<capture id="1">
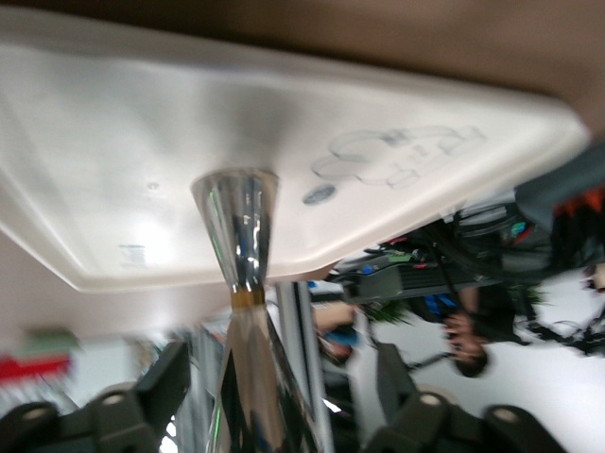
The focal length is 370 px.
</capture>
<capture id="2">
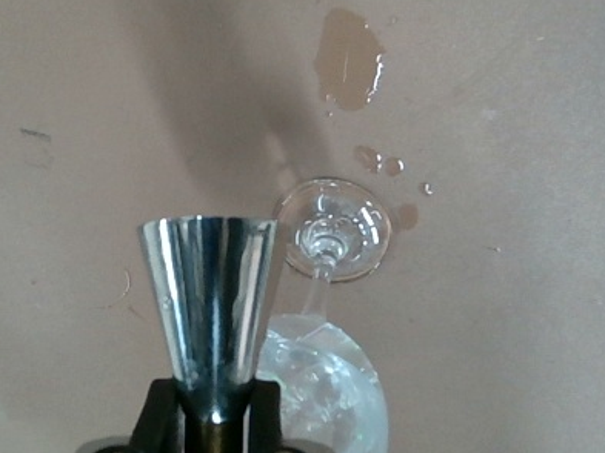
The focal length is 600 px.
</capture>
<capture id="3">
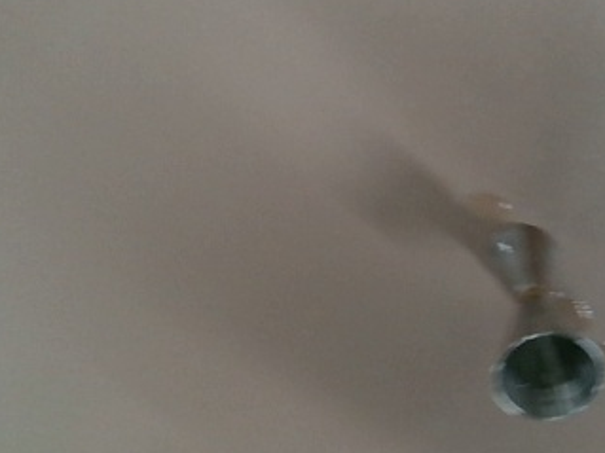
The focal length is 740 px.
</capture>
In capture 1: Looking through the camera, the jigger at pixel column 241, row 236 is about 16 centimetres away.
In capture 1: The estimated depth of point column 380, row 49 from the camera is 10 centimetres.
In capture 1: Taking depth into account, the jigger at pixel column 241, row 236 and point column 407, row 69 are 9 centimetres apart.
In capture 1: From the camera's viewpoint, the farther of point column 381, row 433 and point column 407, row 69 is point column 407, row 69.
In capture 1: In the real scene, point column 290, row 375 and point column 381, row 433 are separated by 6 centimetres, point to point.
